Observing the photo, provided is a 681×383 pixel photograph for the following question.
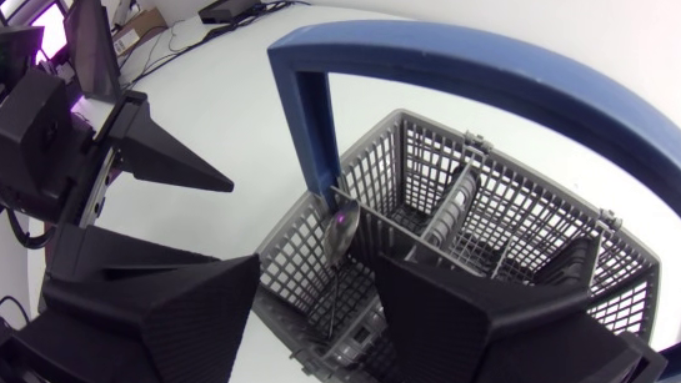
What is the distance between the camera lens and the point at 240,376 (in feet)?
0.66

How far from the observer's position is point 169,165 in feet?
0.51

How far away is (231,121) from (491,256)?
1.262 feet

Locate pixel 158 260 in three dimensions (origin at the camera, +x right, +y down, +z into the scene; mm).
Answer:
(-89, 35, 117)

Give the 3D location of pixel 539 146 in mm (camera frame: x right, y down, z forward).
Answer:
(243, -53, 282)

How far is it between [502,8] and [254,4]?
0.69 metres

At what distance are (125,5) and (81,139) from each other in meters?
1.15

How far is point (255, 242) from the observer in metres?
0.28

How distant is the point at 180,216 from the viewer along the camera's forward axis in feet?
1.03

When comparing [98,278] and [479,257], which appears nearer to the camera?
[98,278]

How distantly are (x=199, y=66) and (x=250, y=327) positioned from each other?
0.59 metres

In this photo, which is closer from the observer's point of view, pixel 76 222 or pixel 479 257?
pixel 76 222

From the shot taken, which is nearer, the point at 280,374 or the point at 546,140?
the point at 280,374

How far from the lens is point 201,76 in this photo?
527 mm

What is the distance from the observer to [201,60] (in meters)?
0.58

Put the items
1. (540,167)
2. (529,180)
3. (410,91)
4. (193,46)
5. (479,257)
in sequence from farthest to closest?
1. (193,46)
2. (410,91)
3. (540,167)
4. (479,257)
5. (529,180)

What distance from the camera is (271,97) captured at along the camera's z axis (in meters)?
0.42

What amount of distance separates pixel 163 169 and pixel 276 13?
71.4 centimetres

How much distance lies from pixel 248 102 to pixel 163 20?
1.79m

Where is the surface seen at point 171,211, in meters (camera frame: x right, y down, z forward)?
(-0.217, 0.027, 0.321)

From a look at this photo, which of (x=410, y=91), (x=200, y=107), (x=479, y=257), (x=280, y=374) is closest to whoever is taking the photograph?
(x=280, y=374)

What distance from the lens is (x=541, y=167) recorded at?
26.7 centimetres

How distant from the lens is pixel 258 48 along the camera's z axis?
0.54 metres
